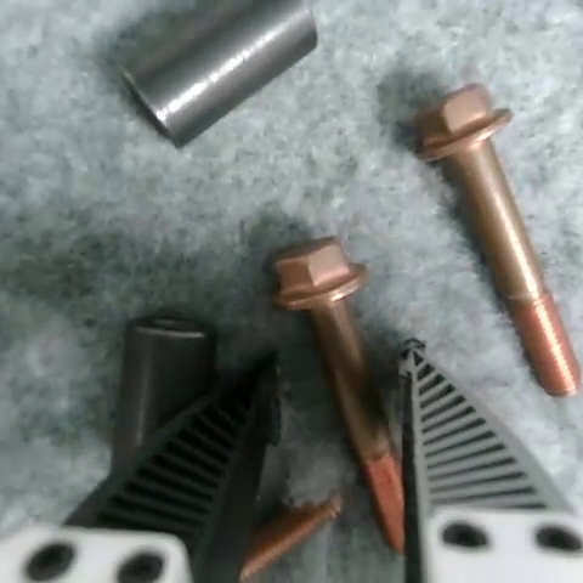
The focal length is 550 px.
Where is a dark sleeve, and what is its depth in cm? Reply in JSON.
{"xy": [165, 364], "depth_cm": 10.4}
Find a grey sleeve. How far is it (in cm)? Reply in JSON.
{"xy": [220, 67], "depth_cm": 9.8}
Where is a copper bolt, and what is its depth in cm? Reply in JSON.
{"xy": [316, 273], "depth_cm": 10.5}
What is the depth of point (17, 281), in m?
0.107
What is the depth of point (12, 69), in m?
0.104
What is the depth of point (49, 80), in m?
0.105
